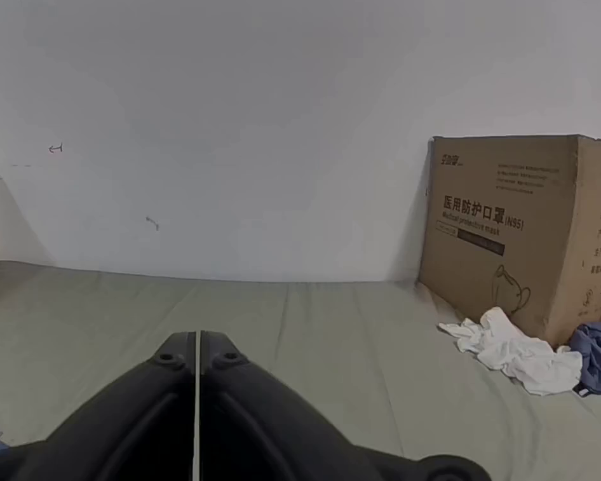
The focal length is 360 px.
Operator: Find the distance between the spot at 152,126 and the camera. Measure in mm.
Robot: 987 millimetres
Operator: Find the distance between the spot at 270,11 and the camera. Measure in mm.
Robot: 977 millimetres
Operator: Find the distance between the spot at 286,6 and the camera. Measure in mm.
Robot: 984 millimetres
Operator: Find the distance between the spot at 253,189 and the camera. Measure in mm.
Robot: 1104 millimetres
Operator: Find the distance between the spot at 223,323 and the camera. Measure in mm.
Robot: 837 millimetres
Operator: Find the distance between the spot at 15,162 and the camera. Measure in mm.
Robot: 902 millimetres
